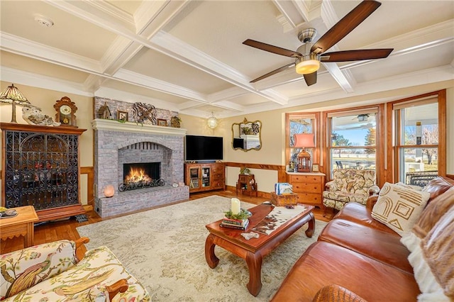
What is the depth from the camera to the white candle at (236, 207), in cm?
200.0
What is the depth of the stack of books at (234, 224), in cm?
189.4
